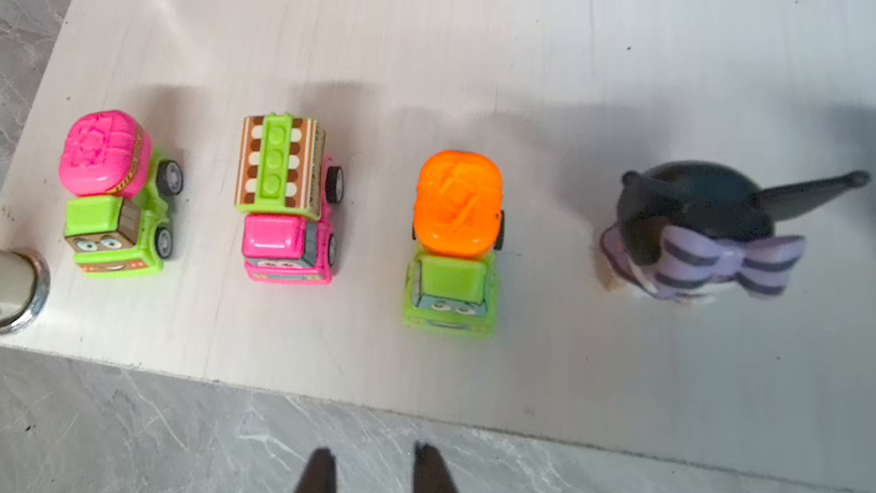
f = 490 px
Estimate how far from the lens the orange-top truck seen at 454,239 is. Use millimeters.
Its depth is about 142 mm.
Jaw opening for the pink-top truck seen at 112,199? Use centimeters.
I'd say 3.6 cm.
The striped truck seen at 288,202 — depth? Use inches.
Roughly 5.9 in.
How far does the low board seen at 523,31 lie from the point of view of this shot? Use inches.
Estimated at 7.7 in.
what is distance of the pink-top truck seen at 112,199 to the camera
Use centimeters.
About 16.2 cm.
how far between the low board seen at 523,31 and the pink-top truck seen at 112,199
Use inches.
About 6.4 in apart.
